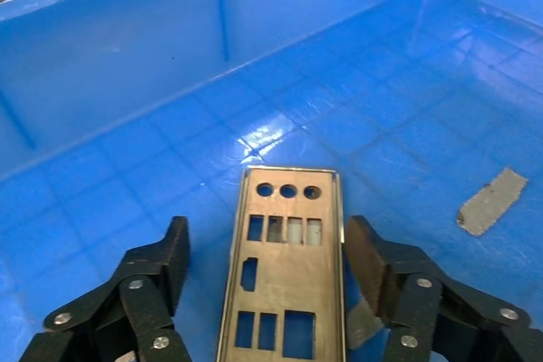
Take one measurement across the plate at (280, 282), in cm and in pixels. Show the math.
Actual span ≈ 5.5 cm
Opposite edges: (228, 283), (343, 281)
Span in pixels = sqrt((343 - 228)^2 + (283 - 281)^2) = 115 px
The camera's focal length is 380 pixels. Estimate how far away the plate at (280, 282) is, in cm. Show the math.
Depth = focal length * actual span / span in pixels = 380 * 5.5 / 115 = 18.2 cm
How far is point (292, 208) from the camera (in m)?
0.212
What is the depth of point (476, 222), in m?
0.202
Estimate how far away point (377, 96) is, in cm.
27.0
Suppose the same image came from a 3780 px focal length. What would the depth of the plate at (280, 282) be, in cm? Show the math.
Depth = focal length * actual span / span in pixels = 3780 * 5.5 / 115 = 180.8 cm
